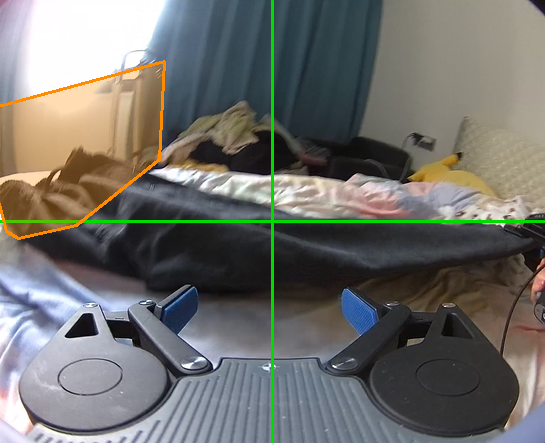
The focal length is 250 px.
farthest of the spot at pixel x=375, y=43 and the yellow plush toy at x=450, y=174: the spot at pixel x=375, y=43
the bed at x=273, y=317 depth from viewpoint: 24.3 centimetres
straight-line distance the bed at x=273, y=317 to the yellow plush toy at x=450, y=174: 98.6 centimetres
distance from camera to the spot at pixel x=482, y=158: 93.2 centimetres
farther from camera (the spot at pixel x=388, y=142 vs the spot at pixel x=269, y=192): the spot at pixel x=388, y=142
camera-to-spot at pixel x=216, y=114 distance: 131.5 centimetres
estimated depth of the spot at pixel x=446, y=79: 111.1 centimetres
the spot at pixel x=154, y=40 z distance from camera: 106.6 centimetres
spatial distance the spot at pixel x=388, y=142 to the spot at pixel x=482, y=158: 80.3 centimetres
